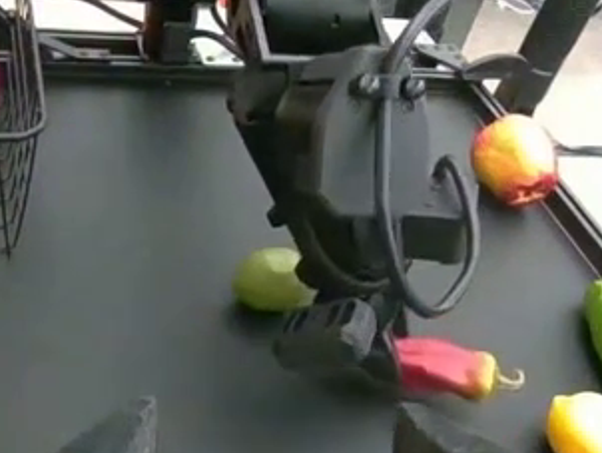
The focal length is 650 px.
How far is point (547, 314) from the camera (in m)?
0.558
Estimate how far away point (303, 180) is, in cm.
30.9
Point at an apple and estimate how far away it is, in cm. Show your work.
Pixel: (513, 148)
Edges: (496, 123), (534, 200)
Size in pixels = √((534 - 496)² + (200 - 123)²) = 86 px
Actual size ≈ 8.3 cm
Distance from the camera = focal length · actual size / size in pixels = 650 · 8.3 / 86 = 62.7 cm
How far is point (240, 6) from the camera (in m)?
0.352
